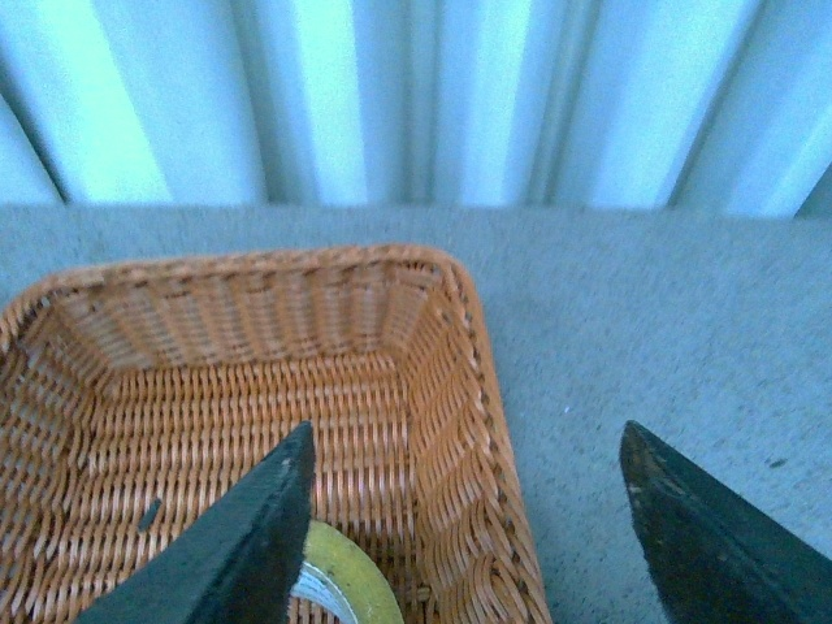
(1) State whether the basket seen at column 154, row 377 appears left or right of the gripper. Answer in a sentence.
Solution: With respect to the fingers, the basket is located on the left.
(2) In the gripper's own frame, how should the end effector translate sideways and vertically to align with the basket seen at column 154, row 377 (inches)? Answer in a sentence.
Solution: To line the gripper up with the basket seen at column 154, row 377 in its own frame, it should move 6.4 in left and 4.4 in down.
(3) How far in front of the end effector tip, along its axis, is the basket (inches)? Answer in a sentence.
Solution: To be level with the basket, the gripper must still advance 6.6 in.
